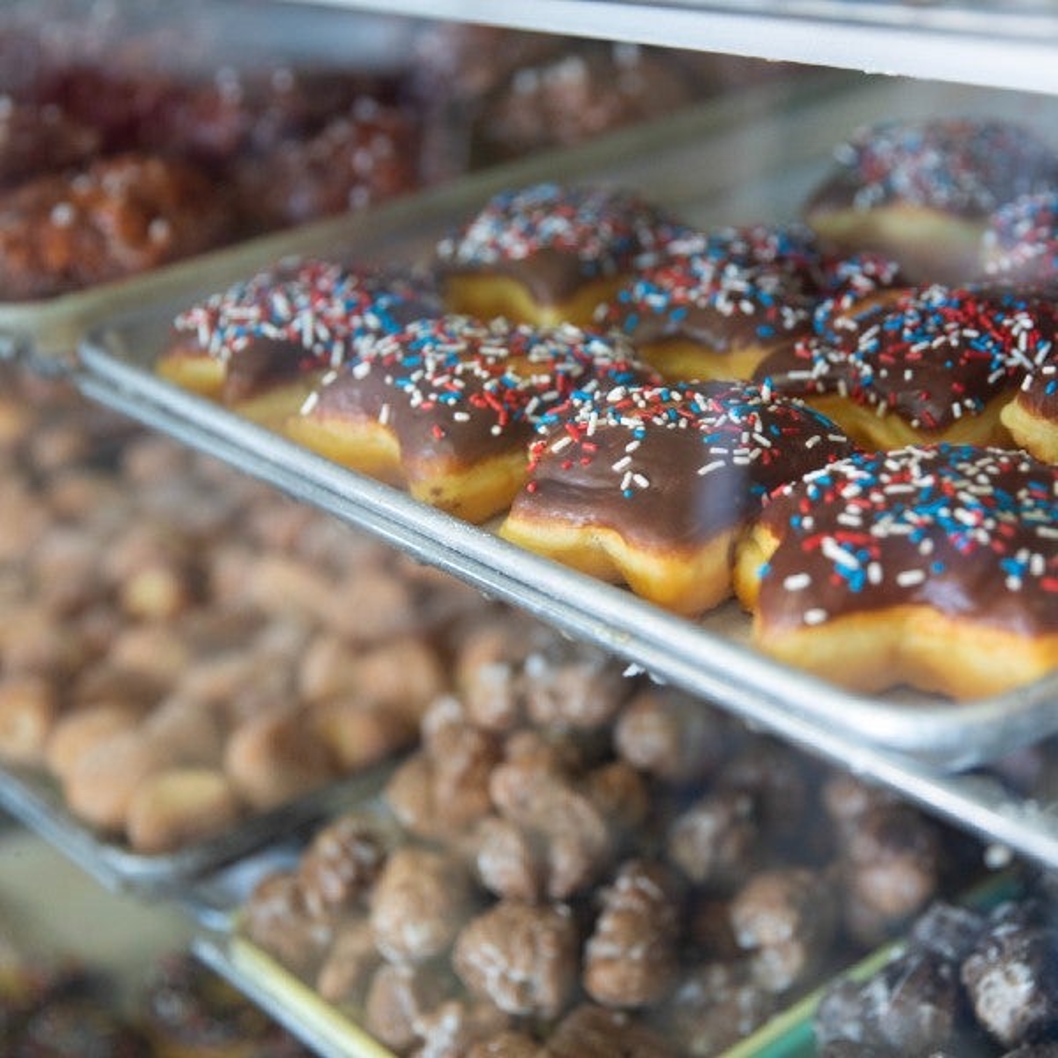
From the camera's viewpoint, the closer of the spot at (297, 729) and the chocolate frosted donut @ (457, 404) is the chocolate frosted donut @ (457, 404).
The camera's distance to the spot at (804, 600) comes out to 51.0 centimeters.
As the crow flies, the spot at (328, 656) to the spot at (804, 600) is 33.2 centimeters.
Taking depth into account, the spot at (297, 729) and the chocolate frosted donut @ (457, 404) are 21.2 centimeters apart.
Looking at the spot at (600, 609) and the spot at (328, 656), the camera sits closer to the spot at (600, 609).
